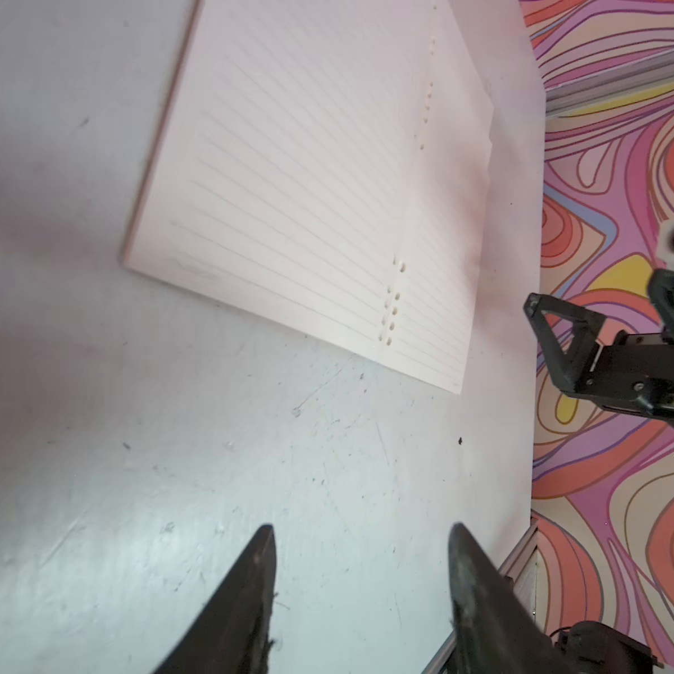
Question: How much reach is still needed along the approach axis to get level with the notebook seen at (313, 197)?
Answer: 5.2 in.

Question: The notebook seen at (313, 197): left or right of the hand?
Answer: Left.

